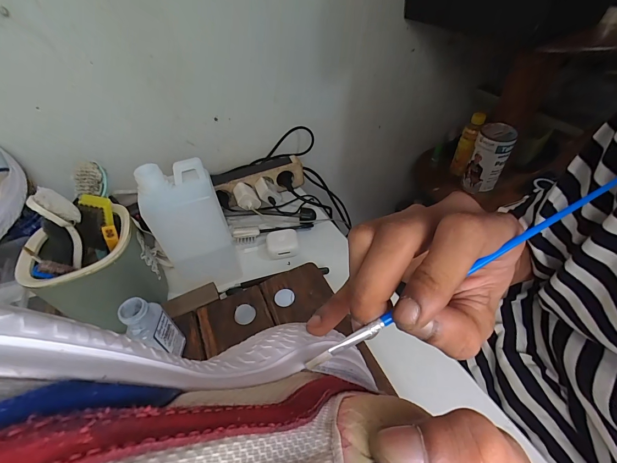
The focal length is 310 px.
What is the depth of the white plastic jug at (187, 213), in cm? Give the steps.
Edges: (174, 163), (219, 284)
Physical size ≈ 17.9 cm
Size in the image = √((219 − 174)² + (284 − 163)²) = 129 px
Distance from the camera = focal length × physical size ÷ size in the image = 310 × 17.9 ÷ 129 = 43.0 cm
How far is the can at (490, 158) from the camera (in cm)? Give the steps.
Edges: (504, 123), (472, 193)
Physical size ≈ 20.6 cm
Size in the image = √((504 − 472)² + (193 − 123)²) = 77 px
Distance from the camera = focal length × physical size ÷ size in the image = 310 × 20.6 ÷ 77 = 82.9 cm
